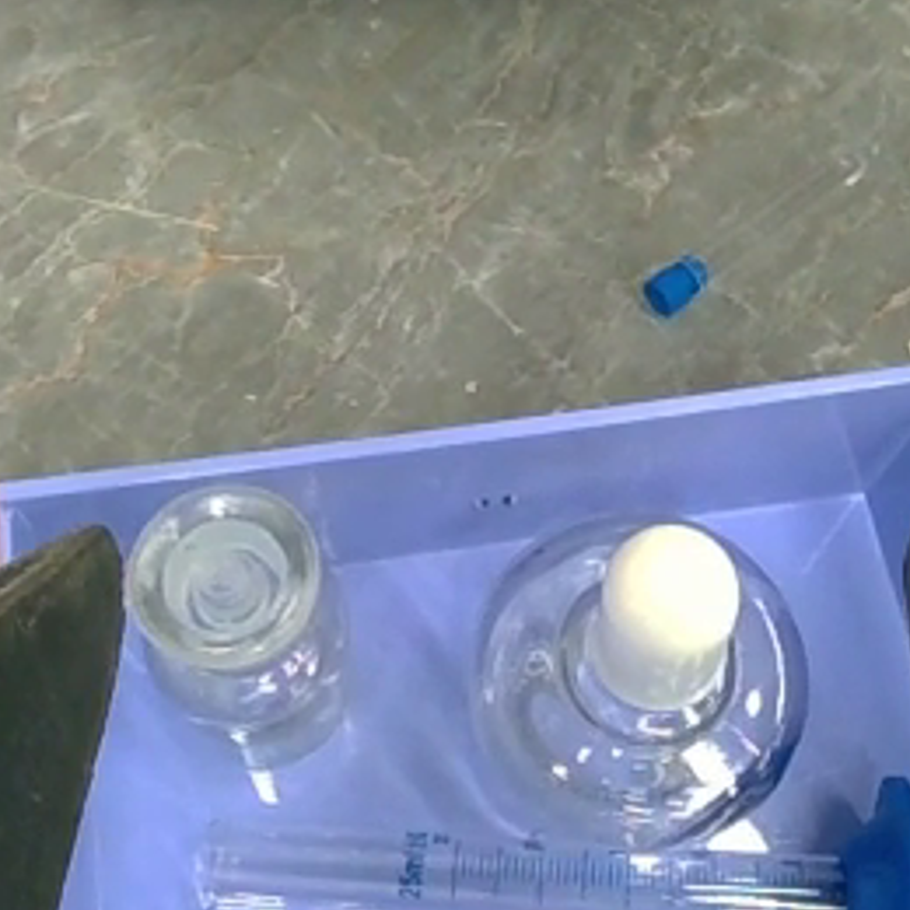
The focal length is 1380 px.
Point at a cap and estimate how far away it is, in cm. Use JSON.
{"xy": [670, 582], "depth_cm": 26.1}
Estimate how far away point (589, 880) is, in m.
0.316
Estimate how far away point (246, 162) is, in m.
0.425
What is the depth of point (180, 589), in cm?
27.3
